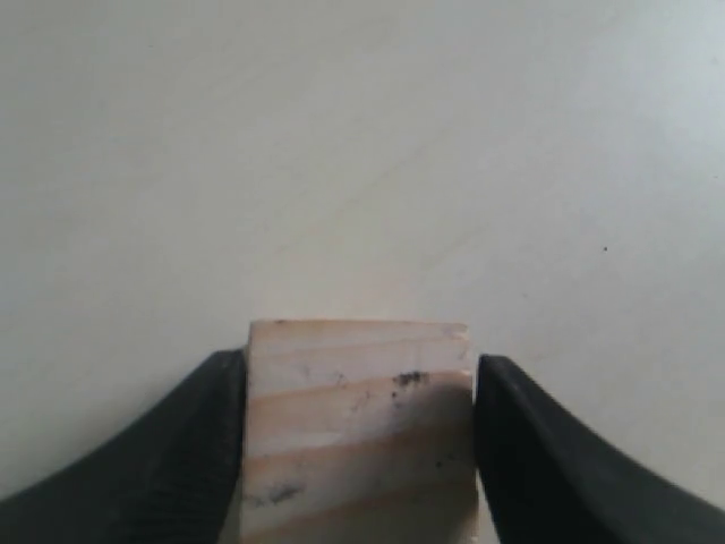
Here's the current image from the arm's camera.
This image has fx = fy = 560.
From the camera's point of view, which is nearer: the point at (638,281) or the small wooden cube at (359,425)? The small wooden cube at (359,425)
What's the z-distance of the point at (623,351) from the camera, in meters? 0.182 meters
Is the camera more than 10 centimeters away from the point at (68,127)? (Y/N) Y
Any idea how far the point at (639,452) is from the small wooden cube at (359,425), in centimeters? 11.6 centimeters
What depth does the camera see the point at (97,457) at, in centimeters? 7.5 centimeters
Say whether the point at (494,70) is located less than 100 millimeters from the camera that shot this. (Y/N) N
